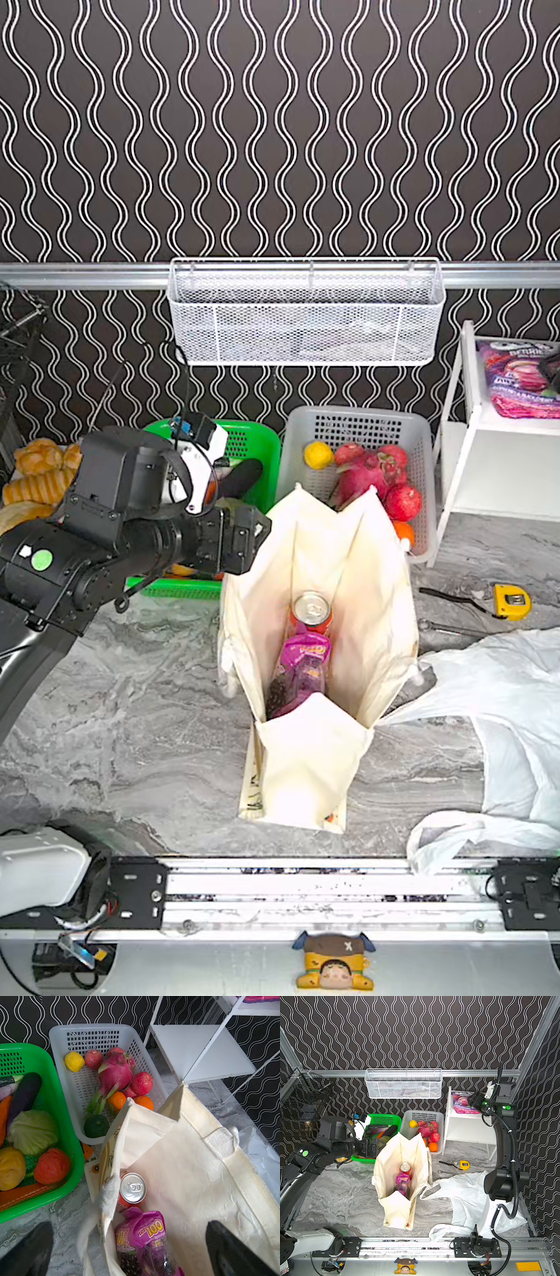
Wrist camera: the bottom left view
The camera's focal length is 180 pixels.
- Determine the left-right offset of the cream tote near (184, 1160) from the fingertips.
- Approximately 9.4 cm to the right.
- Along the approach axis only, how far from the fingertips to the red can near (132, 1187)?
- Still 20.1 cm.
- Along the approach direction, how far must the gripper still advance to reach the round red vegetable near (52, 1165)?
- 22.7 cm in the pointing direction.
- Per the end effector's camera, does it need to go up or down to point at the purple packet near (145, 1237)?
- Down.
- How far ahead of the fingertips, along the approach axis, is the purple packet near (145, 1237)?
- About 13.2 cm.
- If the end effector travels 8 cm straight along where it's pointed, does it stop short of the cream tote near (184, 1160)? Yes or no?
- Yes
